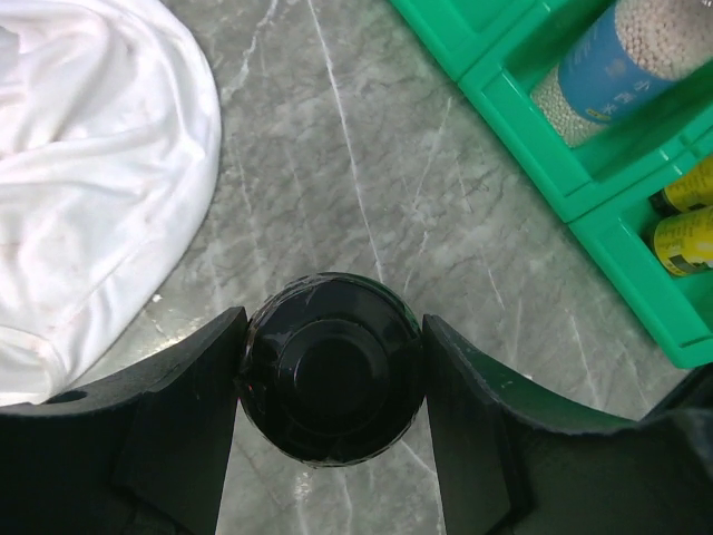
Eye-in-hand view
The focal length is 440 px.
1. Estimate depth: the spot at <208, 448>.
approx. 4.2in
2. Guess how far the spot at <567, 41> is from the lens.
approx. 12.8in
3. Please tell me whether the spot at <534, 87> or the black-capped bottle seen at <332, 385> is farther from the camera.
the spot at <534, 87>
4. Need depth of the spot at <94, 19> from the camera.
approx. 10.2in
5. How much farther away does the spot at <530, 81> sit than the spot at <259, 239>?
approx. 1.9in
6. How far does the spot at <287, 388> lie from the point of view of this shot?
approx. 4.8in
